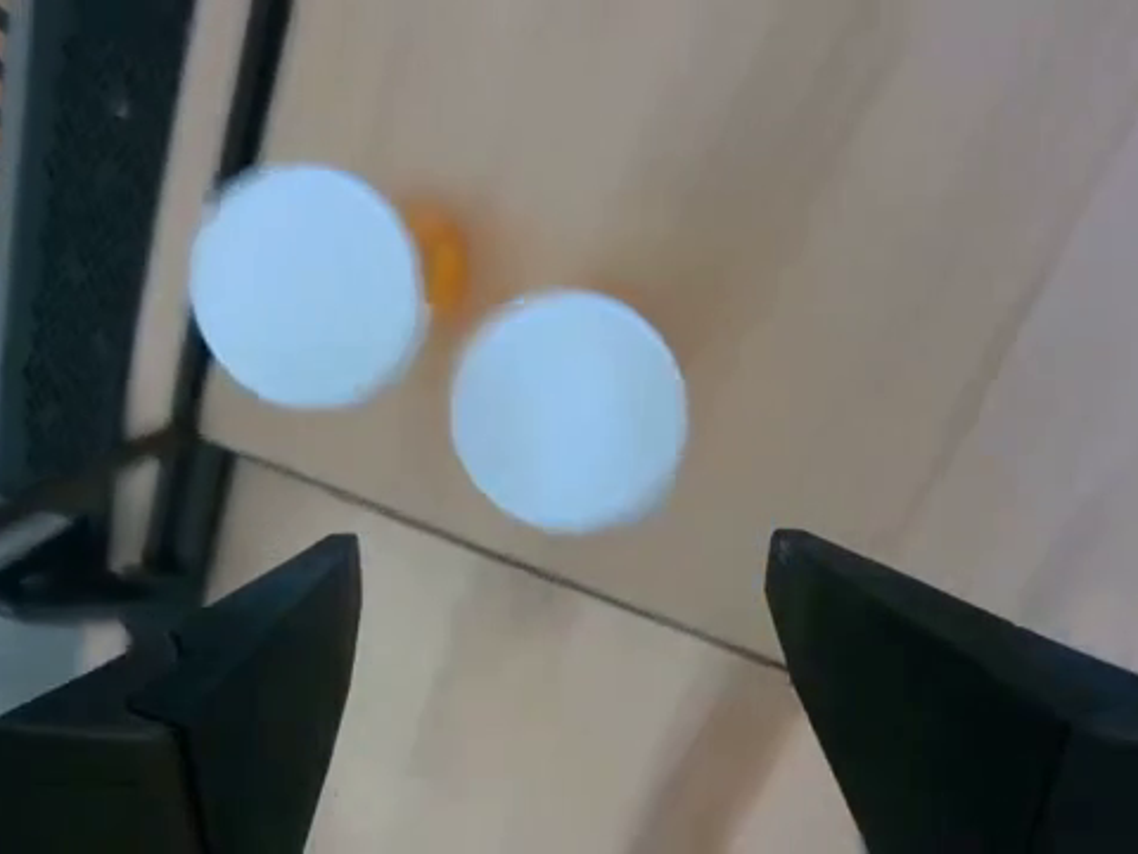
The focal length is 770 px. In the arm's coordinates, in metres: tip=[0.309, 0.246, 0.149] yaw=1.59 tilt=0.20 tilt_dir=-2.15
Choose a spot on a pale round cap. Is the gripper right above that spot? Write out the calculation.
Pale round cap: pixel (567, 402)
Where the gripper would land: (580, 487)
Gap right in the picture ≈ -0.003 m
Gap up in the picture ≈ 0.017 m
Picture right, in the arm's axes = (cos(yaw), sin(yaw)) = (cos(1.59), sin(1.59)) = (-0.019, 1.000)
Picture up, in the arm's axes = (-sin(yaw), cos(yaw)) = (-1.000, -0.019)
Move = gap right × picture right + gap up × picture up = -0.003 × (-0.019, 1.000) + 0.017 × (-1.000, -0.019) = (-0.017, -0.003) m
New position = tip + move = (0.309, 0.246) + (-0.017, -0.003) = (0.292, 0.243) m
Length of the move = √((-0.017)² + (-0.003)²) = 0.017 m
Lined up (within 0.02 m)? 0.017 < 0.02, so yes
